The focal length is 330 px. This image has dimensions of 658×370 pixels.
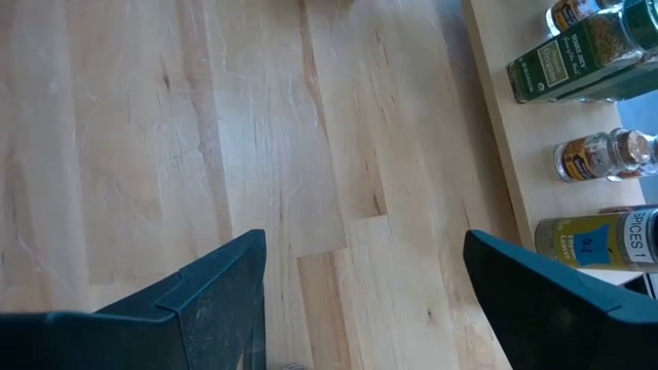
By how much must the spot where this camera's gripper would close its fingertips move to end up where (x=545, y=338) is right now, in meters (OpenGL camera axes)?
(0.035, -0.014, 0.038)

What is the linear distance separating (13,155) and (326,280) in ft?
0.70

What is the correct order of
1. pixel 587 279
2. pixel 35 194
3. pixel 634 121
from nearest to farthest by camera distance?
1. pixel 587 279
2. pixel 35 194
3. pixel 634 121

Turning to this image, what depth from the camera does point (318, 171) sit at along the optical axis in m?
0.27

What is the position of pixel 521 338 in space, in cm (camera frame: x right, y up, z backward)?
(4.4, -3.6, -7.8)

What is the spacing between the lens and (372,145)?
296mm

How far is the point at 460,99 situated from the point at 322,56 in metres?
0.15

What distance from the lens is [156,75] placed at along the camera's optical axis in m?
0.23

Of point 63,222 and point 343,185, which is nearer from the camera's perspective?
point 63,222

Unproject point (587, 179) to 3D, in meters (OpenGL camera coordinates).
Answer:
(0.239, 0.006, -0.312)

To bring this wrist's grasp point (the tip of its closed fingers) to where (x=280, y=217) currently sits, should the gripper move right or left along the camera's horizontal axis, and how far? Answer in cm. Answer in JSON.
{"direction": "left", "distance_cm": 5.2}

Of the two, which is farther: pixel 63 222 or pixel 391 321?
pixel 391 321

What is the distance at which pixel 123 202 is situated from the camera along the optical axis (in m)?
0.21

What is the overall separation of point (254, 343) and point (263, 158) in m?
0.13

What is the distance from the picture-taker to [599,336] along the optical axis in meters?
0.06

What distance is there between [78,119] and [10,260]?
90mm

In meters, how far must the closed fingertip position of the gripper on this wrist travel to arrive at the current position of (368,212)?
0.17

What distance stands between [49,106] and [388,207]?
0.25 metres

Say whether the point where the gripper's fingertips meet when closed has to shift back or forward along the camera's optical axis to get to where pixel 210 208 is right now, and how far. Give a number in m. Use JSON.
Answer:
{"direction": "forward", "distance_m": 0.125}

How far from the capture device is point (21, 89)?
20.3 centimetres

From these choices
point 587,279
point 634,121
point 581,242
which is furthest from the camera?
point 634,121

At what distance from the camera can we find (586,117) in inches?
13.99

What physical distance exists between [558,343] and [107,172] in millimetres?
245

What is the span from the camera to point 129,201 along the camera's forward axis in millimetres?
215

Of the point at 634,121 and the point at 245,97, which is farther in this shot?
the point at 634,121

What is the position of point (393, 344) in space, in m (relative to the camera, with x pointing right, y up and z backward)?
(0.048, -0.130, -0.270)

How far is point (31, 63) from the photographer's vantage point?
207mm
